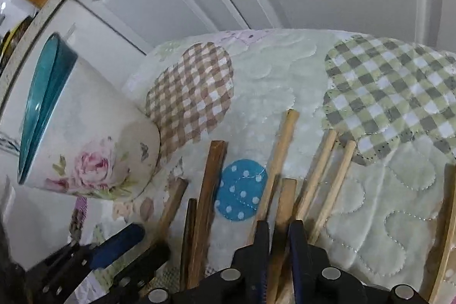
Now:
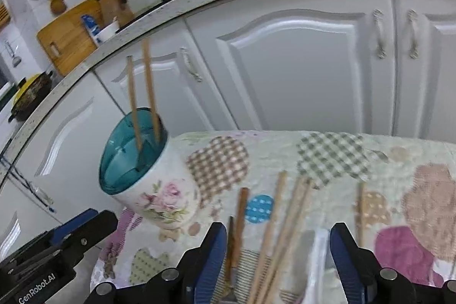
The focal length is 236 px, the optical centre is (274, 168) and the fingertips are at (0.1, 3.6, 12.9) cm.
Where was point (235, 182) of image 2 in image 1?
[206, 126]
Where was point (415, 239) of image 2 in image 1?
out of view
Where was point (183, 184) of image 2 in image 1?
[110, 145]
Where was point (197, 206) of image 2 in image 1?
[151, 168]
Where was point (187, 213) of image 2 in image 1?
[134, 183]
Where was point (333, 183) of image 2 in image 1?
[396, 155]
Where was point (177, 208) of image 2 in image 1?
[113, 183]
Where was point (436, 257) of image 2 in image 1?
out of view
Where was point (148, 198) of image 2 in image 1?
[58, 183]
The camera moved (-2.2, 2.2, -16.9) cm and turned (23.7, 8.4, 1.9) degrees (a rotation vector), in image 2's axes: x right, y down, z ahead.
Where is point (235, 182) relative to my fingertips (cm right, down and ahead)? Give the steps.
In image 1: (206, 126)
Lens distortion: small
Without the rotation = (206, 126) rotated by (-23.7, -8.4, -1.9) degrees = (165, 229)
Shift in x = 165 - 235 = -70 px
Pixels from centre = 165 - 274 = -109 px
Depth = (focal length * move right - pixels from centre * move ahead) / shift = (236 * (-2.2) - (-109) * (-16.9)) / (-70) = (-519.2 - 1842.1) / (-70) = -2361.3 / (-70) = 33.7 cm
Right of the camera ≈ -5.7 cm
Down from the camera ≈ 1.9 cm
Offset = (right, down, depth) - fingertips = (-5.7, 1.9, 33.7) - (0.1, 3.6, 12.9) = (-5.8, -1.7, 20.8) cm
Between the fingers? no
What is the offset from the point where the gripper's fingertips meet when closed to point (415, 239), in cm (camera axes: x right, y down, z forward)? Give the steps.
In image 1: out of view, so can't triangulate
Depth ≈ 21.3 cm
Right of the camera ≈ 15.1 cm
Down from the camera ≈ 7.6 cm
Offset = (right, down, depth) - fingertips = (15.1, 7.6, 21.3) - (0.1, 3.6, 12.9) = (15.0, 4.0, 8.4) cm
Between the fingers? no
